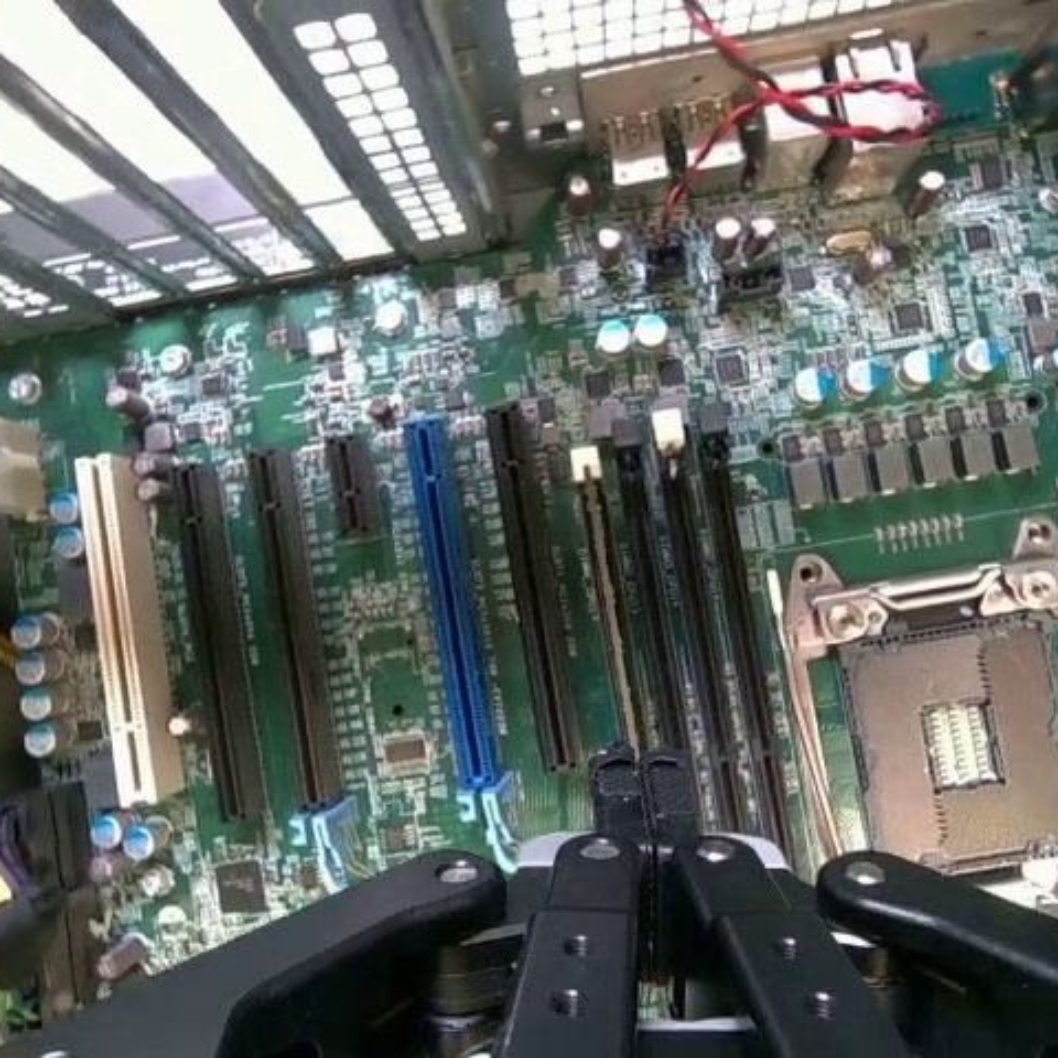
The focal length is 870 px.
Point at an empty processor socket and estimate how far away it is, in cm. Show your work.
Pixel: (957, 739)
Endpoints: (943, 635), (981, 868)
Span in pixels = √((981 − 943)² + (868 − 635)²) = 236 px
Physical span ≈ 5.6 cm
Depth = focal length × physical span ÷ span in pixels = 870 × 5.6 ÷ 236 = 20.6 cm
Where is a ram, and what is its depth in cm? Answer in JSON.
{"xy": [609, 607], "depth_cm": 21.3}
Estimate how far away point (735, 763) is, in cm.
21.0
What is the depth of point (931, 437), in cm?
21.0
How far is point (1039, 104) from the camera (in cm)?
20.9
